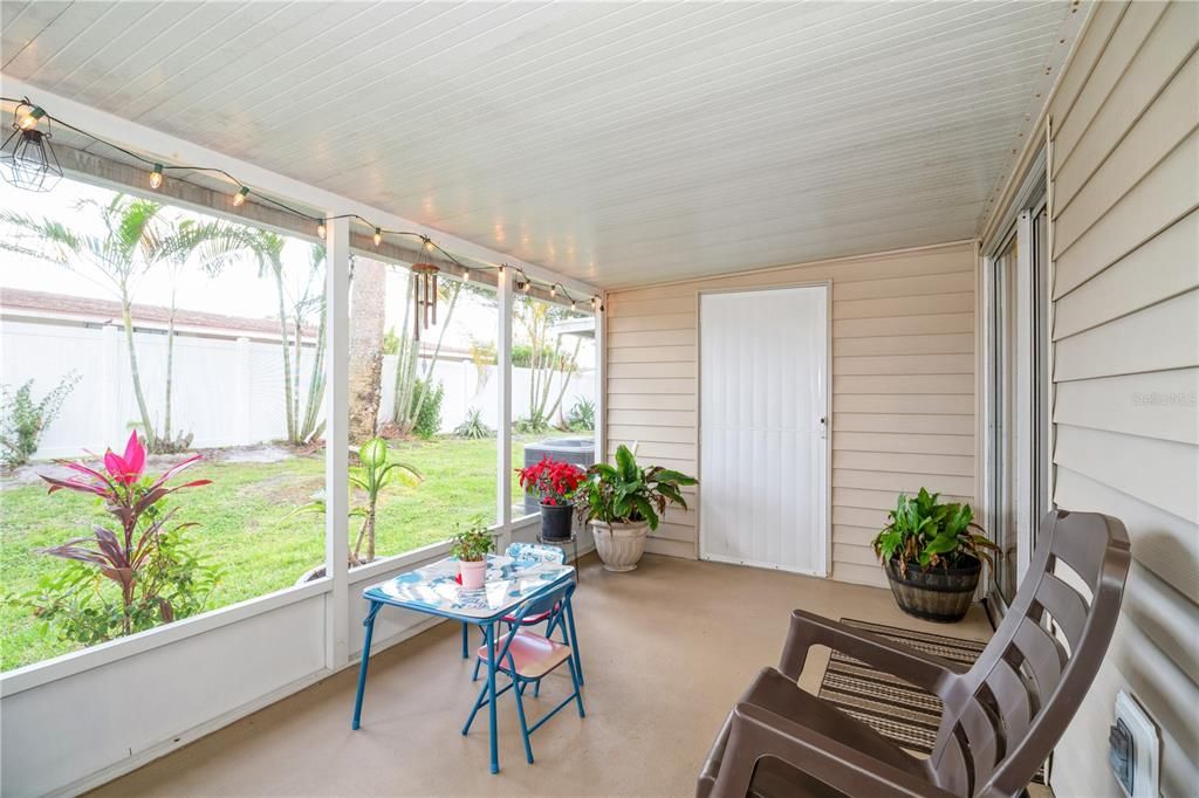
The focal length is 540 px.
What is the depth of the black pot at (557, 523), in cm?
404.3
